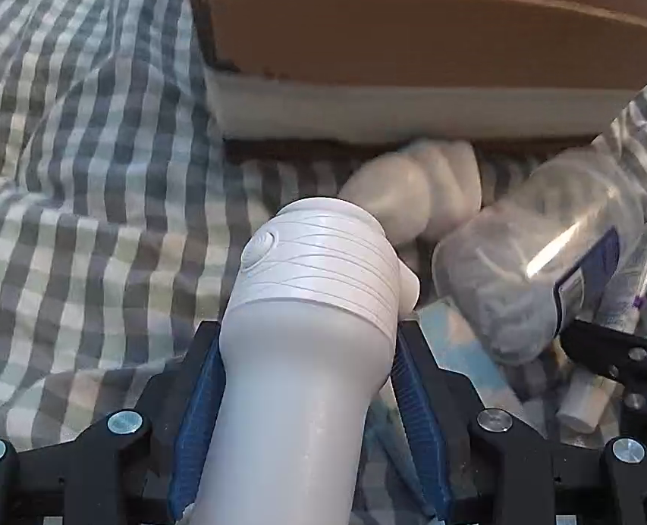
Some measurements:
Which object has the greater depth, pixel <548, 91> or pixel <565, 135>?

pixel <565, 135>

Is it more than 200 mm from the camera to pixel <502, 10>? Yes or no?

no

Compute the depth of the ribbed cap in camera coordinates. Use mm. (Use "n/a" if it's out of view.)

91

